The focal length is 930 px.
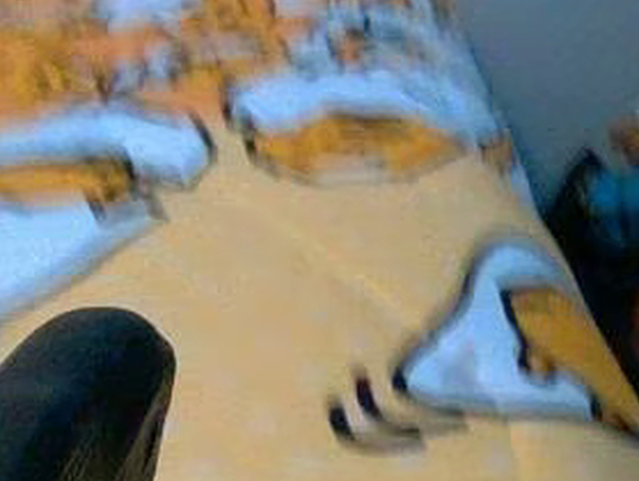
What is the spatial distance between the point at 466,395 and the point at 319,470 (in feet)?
0.219

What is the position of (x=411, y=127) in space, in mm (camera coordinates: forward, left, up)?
(593, -59, 72)

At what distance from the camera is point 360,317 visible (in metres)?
0.361

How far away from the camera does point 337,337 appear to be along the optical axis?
34.6 centimetres

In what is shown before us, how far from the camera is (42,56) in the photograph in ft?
2.522

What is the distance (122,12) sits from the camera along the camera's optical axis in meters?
0.902

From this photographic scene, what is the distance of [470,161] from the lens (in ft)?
1.828

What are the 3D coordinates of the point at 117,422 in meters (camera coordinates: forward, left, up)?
(0.087, 0.018, -0.017)

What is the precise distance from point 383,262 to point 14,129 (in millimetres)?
281

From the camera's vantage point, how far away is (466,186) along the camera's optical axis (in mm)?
511

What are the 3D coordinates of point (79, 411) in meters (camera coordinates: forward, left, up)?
(0.079, 0.020, -0.014)

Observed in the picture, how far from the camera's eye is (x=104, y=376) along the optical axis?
0.285 feet

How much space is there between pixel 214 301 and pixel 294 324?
0.035 m

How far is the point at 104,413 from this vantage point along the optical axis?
0.083m

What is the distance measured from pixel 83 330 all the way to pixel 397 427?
21.9cm

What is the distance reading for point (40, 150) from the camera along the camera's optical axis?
53.5cm
